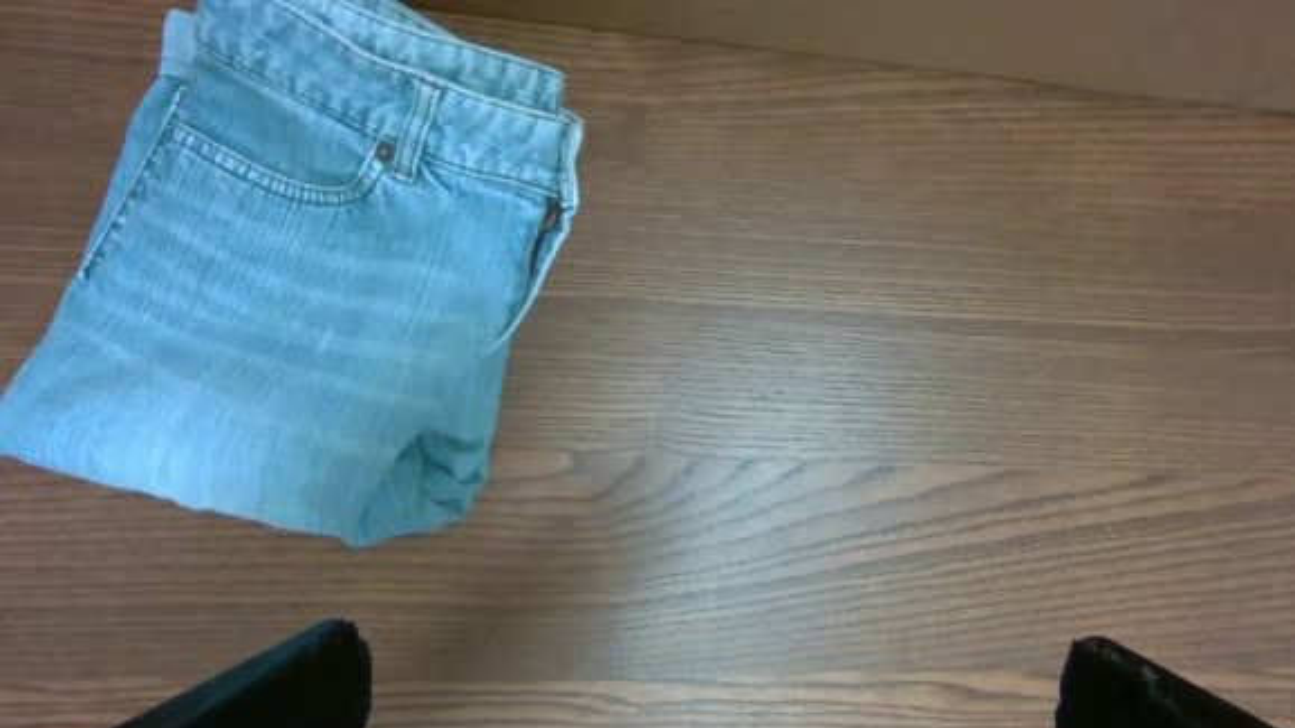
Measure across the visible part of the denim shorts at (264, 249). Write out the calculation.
Real size ≈ 21.5 cm
Opposite edges: (106, 197), (512, 332)
Size in pixels = √((512 − 106)² + (332 − 197)²) = 428 px
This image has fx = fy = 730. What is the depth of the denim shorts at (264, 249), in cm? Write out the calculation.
Distance = focal length × real size ÷ size in pixels = 730 × 21.5 ÷ 428 = 36.7 cm
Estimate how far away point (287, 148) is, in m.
0.365
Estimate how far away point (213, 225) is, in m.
0.357
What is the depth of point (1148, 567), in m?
0.452
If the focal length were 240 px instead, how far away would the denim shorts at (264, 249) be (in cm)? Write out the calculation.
Distance = focal length × real size ÷ size in pixels = 240 × 21.5 ÷ 428 = 12.1 cm
